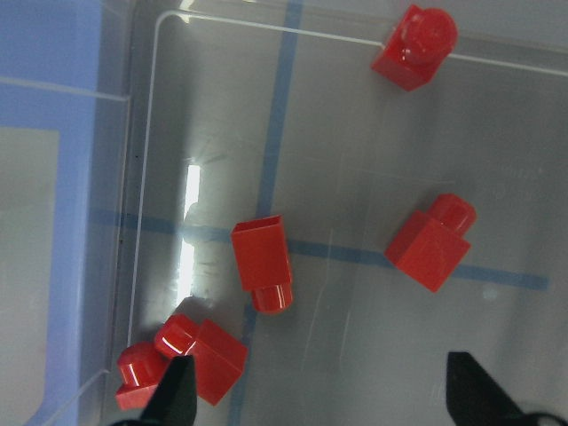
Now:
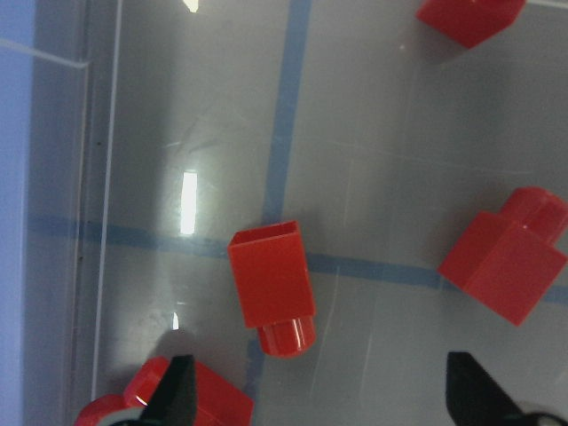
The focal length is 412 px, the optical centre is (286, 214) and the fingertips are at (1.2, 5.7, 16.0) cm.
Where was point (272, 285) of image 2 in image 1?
[262, 261]
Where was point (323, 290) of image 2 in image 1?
[301, 267]
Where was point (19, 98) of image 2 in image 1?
[86, 127]
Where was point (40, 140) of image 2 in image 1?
[97, 155]
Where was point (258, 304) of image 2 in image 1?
[252, 274]
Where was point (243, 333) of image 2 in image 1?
[241, 298]
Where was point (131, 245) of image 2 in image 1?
[160, 231]
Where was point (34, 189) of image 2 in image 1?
[93, 190]
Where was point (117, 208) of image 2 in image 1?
[149, 204]
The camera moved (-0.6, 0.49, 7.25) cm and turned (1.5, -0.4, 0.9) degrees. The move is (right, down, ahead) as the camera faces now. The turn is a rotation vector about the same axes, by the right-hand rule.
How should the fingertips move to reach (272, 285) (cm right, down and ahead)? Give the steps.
Same point in image 1: (262, 261)
Lens distortion: small
Without the rotation = (262, 261) rotated by (-1.5, 0.4, -0.9) degrees = (266, 272)
Parallax in y = 272 - 285 = -13 px
Pixels from centre = 272 - 214 = 58 px
Depth = (focal length × move down - pixels from centre × move ahead) / parallax = (412 × 0.49 - 58 × 7.25) / (-13) = (201.88 - 420.5) / (-13) = -218.62 / (-13) = 16.8 cm
Right of the camera = (x - centre x) × depth / focal length = (272 - 286) × 16.8 / 412 = -0.6 cm
Down from the camera = (y - centre y) × depth / focal length = (285 - 214) × 16.8 / 412 = 2.9 cm
From the fingertips = (right, down, depth) - fingertips = (-0.6, 2.9, 16.8) - (1.2, 5.7, 16.0) = (-1.8, -2.8, 0.8) cm
Is that point where the fingertips would close? no
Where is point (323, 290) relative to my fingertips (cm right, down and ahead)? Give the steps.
Same point in image 1: (301, 267)
Lens distortion: small
Without the rotation = (301, 267) rotated by (-1.5, 0.4, -0.9) degrees = (305, 278)
Parallax in x = 305 - 323 = -18 px
Pixels from centre = 305 - 286 = 19 px
Depth = (focal length × move right - pixels from centre × move ahead) / parallax = (412 × (-0.6) - 19 × 7.25) / (-18) = (-247.2 - 137.75) / (-18) = -384.95 / (-18) = 21.4 cm
Right of the camera = (x - centre x) × depth / focal length = (323 - 286) × 21.4 / 412 = 1.9 cm
Down from the camera = (y - centre y) × depth / focal length = (290 - 214) × 21.4 / 412 = 3.9 cm
From the fingertips = (right, down, depth) - fingertips = (1.9, 3.9, 21.4) - (1.2, 5.7, 16.0) = (0.7, -1.8, 5.4) cm
Is that point where the fingertips would close? no
